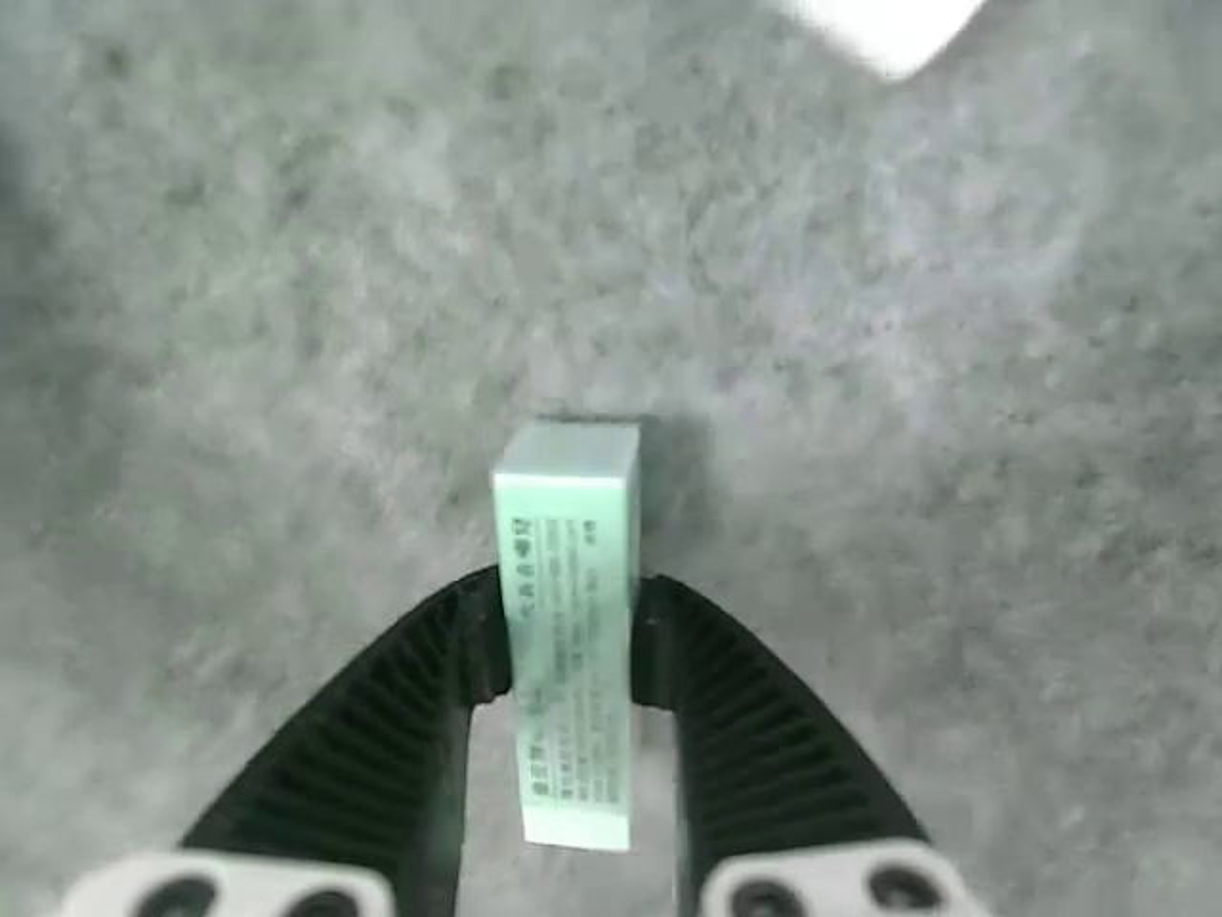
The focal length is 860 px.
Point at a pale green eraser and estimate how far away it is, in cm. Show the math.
Location: (568, 660)
Opposite edges: (508, 635), (631, 635)
Span in pixels = 631 - 508 = 123 px
Actual span ≈ 1.6 cm
Distance from the camera = focal length · actual span / span in pixels = 860 · 1.6 / 123 = 11.2 cm
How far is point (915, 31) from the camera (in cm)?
8.2
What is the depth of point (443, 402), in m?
0.113
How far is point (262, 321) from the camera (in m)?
0.110
